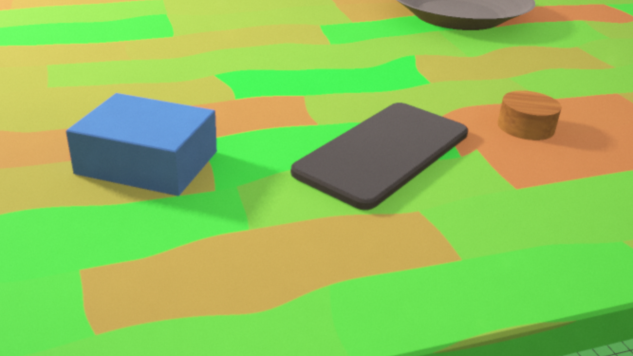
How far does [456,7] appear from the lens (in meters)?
0.76

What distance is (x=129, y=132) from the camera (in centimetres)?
40.9

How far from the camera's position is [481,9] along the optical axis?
0.76 meters

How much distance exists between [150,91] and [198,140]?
0.461 feet

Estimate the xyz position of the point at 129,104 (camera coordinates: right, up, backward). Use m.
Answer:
(-0.130, 0.051, -0.442)

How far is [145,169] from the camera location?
0.41m

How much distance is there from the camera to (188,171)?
0.42m

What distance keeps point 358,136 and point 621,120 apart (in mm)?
229

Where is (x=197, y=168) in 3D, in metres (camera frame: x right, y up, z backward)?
(-0.080, 0.006, -0.431)

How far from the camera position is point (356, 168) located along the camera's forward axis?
1.425 ft

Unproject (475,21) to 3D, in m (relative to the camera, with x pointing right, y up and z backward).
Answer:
(0.167, 0.164, -0.674)

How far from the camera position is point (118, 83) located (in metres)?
0.55

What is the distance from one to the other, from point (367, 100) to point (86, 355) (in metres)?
0.32

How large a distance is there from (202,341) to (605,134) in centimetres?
36.5

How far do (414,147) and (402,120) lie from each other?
1.68 inches

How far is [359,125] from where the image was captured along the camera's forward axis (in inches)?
19.16

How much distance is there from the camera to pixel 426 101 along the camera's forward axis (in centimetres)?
54.8
